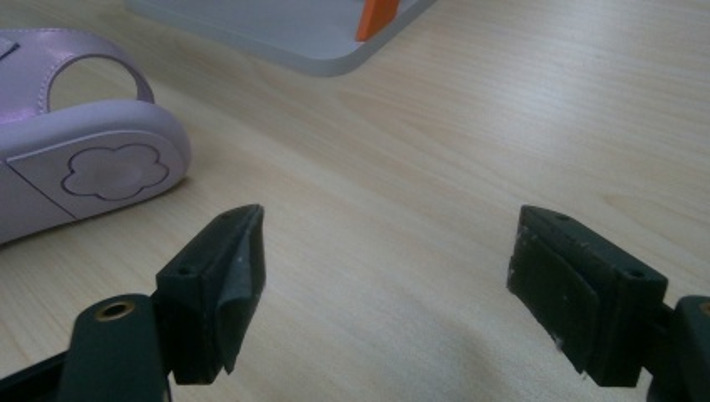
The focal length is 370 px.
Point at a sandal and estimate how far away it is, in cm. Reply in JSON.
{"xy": [94, 154], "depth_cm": 13.4}
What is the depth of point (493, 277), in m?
0.140
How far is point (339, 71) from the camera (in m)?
0.225
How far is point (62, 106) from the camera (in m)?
0.222
